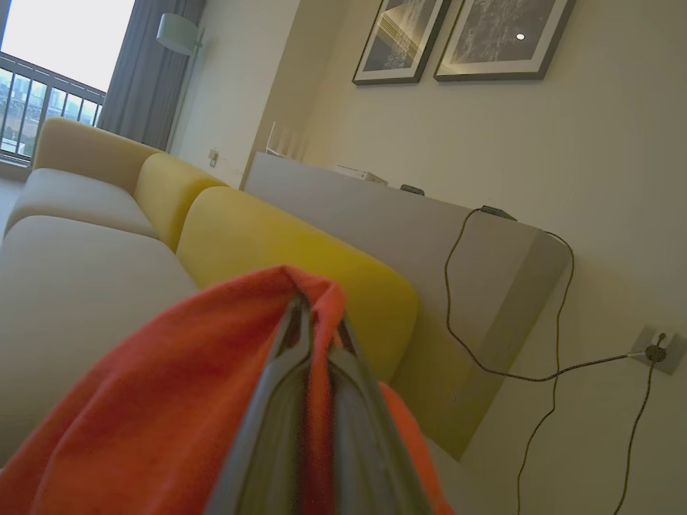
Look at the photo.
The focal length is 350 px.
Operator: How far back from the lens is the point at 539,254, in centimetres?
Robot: Around 84.5cm.
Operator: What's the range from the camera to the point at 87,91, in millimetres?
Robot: Around 2528mm.
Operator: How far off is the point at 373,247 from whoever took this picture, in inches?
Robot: Around 44.1in.
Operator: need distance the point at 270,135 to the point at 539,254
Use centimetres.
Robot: Around 155.3cm.
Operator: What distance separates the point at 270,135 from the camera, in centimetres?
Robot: Around 193.9cm.
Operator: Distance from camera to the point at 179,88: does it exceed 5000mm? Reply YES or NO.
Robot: NO.
